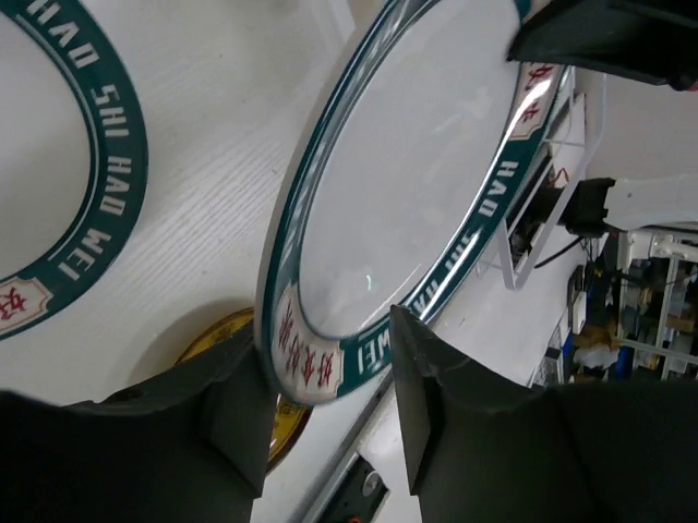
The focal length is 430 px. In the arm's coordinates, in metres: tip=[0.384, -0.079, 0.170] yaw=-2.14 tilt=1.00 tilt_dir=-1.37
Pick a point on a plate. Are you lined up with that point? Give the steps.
Plate: pixel (406, 174)
Going straight down, the gripper lands at: (335, 314)
Offset right in the picture ≈ 0.036 m
Offset up in the picture ≈ 0.046 m
Picture right, in the arm's axes = (cos(yaw), sin(yaw)) = (cos(-2.14), sin(-2.14)) = (-0.539, -0.842)
Picture up, in the arm's axes = (-sin(yaw), cos(yaw)) = (0.842, -0.539)
Move = offset right * picture right + offset up * picture up = 0.036 * (-0.539, -0.842) + 0.046 * (0.842, -0.539) = (0.019, -0.055) m
Target = tip + move = (0.384, -0.079) + (0.019, -0.055) = (0.403, -0.134) m
Distance to move = sqrt(0.019^2 + (-0.055)^2) = 0.058 m
Lined up (within 0.02 m)? 0.058 >= 0.02, so no
